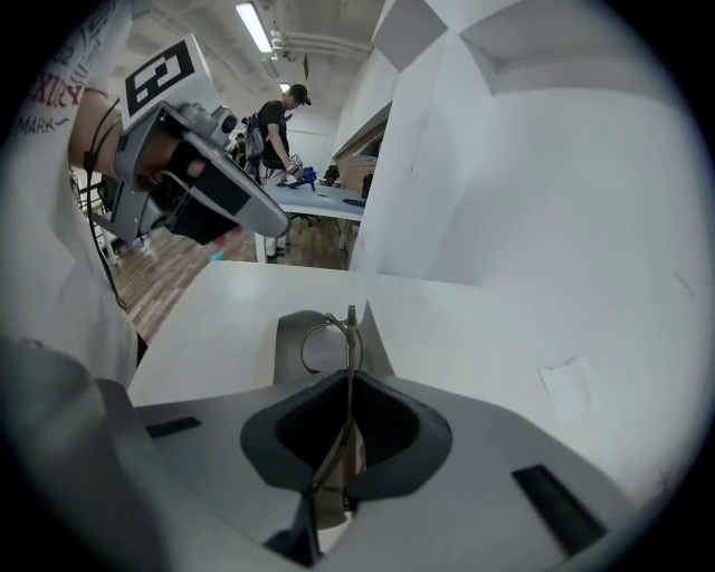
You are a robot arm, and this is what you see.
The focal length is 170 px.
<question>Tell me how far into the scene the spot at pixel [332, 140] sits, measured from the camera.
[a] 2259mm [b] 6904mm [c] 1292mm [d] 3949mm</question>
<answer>[d] 3949mm</answer>
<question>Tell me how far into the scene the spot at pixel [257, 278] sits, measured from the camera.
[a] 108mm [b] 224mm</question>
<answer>[b] 224mm</answer>
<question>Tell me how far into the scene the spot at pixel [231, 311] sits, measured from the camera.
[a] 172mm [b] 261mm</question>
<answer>[a] 172mm</answer>
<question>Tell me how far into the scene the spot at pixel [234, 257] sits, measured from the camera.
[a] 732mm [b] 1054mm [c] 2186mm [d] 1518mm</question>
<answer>[d] 1518mm</answer>
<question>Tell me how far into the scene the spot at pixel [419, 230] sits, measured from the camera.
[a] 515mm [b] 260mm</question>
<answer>[a] 515mm</answer>
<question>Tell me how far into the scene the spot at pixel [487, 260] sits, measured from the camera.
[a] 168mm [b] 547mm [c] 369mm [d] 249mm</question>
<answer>[c] 369mm</answer>
